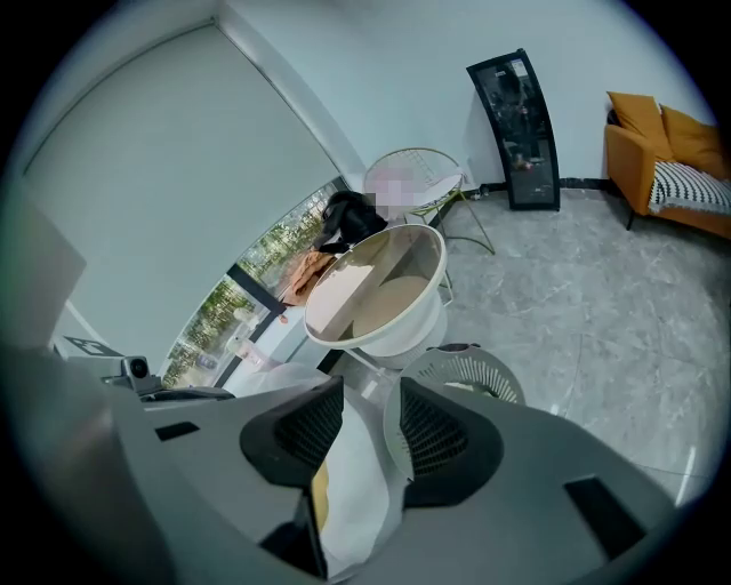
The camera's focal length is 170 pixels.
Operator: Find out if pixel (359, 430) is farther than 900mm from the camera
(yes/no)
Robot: no
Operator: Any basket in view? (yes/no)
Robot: yes
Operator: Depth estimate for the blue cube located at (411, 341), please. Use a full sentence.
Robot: I don't see any blue cube in this image.
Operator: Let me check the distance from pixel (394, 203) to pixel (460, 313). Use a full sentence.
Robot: Going straight from pixel (394, 203) to pixel (460, 313) covers 663mm.
